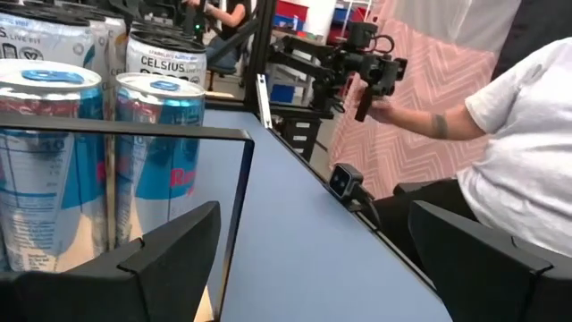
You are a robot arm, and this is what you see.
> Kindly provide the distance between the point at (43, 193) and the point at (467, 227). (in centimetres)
Close to 18.4 centimetres.
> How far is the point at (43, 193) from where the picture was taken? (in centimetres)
Roughly 14.3 centimetres.
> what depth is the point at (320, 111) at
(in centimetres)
95.3 centimetres from the camera.
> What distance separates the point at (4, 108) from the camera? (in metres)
0.128 metres.
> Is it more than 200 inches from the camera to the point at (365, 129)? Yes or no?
No
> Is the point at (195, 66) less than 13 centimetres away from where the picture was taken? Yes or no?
No
